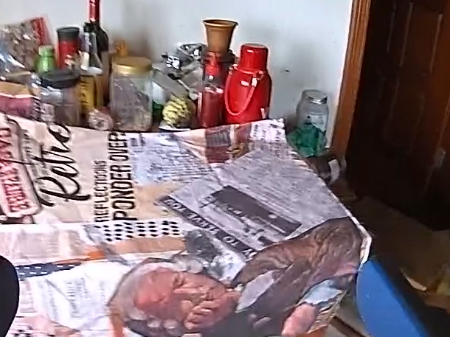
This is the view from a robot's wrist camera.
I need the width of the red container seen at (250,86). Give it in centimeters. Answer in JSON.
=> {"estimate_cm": 10.2}
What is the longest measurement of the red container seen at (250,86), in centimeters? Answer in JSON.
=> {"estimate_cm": 17.6}
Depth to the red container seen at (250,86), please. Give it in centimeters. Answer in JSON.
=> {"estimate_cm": 99.3}
